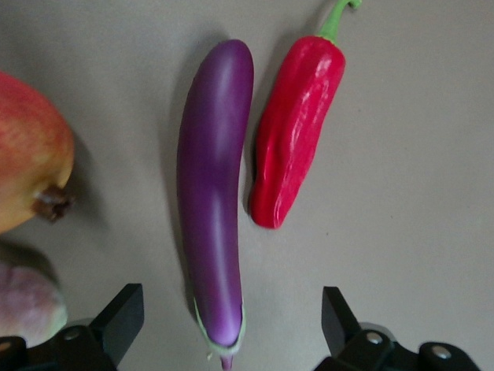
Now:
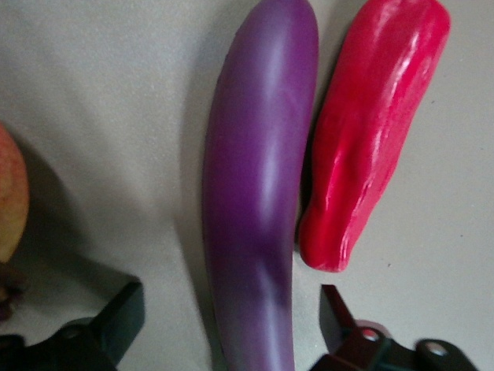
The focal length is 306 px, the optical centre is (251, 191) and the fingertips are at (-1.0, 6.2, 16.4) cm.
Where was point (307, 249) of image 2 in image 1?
[254, 211]
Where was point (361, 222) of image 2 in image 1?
[290, 193]
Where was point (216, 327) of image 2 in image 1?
[186, 255]
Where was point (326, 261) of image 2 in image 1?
[265, 220]
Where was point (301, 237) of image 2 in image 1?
[251, 203]
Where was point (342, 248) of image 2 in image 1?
[275, 210]
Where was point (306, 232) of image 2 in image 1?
[254, 199]
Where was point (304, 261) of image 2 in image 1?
[253, 221]
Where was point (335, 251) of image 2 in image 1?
[271, 212]
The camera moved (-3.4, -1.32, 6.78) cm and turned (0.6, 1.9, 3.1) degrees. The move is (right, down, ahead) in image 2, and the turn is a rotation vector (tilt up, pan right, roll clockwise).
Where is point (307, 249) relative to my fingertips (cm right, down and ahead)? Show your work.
Same point in image 1: (254, 211)
Lens distortion: small
Corrected for the turn = (254, 211) rotated by (-0.6, -1.9, -3.1) degrees = (245, 214)
Disparity in x = 245 − 307 = -62 px
Pixels from centre = 245 − 251 = -6 px
Depth = (focal length × move right − pixels from centre × move ahead) ÷ disparity = (306 × (-3.4) − (-6) × 6.78) ÷ (-62) = (-1040.4 − (-40.68)) ÷ (-62) = -999.72 ÷ (-62) = 16.1 cm
Right of the camera = (x − centre x) × depth ÷ focal length = (307 − 251) × 16.1 ÷ 306 = 2.9 cm
Down from the camera = (y − centre y) × depth ÷ focal length = (249 − 191) × 16.1 ÷ 306 = 3.1 cm
From the fingertips = (right, down, depth) − fingertips = (2.9, 3.1, 16.1) − (-1.0, 6.2, 16.4) = (3.9, -3.1, -0.3) cm
Would the fingertips close on that exact spot? no
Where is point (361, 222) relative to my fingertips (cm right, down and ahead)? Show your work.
Same point in image 1: (290, 193)
Lens distortion: small
Corrected for the turn = (290, 193) rotated by (-0.6, -1.9, -3.1) degrees = (280, 194)
Disparity in x = 280 − 361 = -81 px
Pixels from centre = 280 − 251 = 29 px
Depth = (focal length × move right − pixels from centre × move ahead) ÷ disparity = (306 × (-3.4) − 29 × 6.78) ÷ (-81) = (-1040.4 − 196.62) ÷ (-81) = -1237.02 ÷ (-81) = 15.3 cm
Right of the camera = (x − centre x) × depth ÷ focal length = (361 − 251) × 15.3 ÷ 306 = 5.5 cm
Down from the camera = (y − centre y) × depth ÷ focal length = (222 − 191) × 15.3 ÷ 306 = 1.6 cm
From the fingertips = (right, down, depth) − fingertips = (5.5, 1.6, 15.3) − (-1.0, 6.2, 16.4) = (6.5, -4.6, -1.1) cm
Would the fingertips close on that exact spot? no
